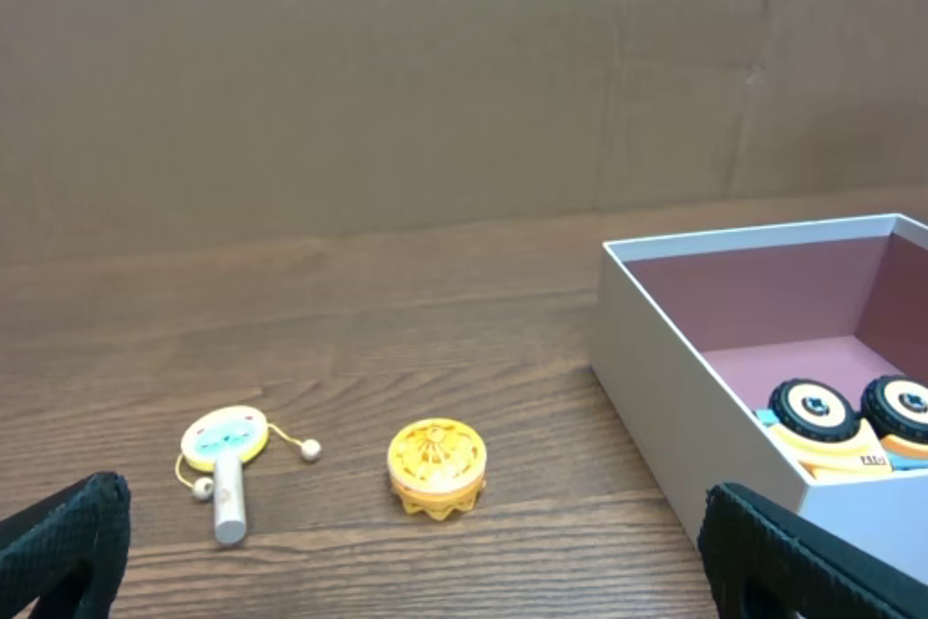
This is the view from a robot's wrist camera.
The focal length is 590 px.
the round yellow toy at [436, 457] lateral position vs fingertips (centimeters):
right: 1.0
the round yellow toy at [436, 457] forward distance from tips along the tool axis (centimeters):
16.6
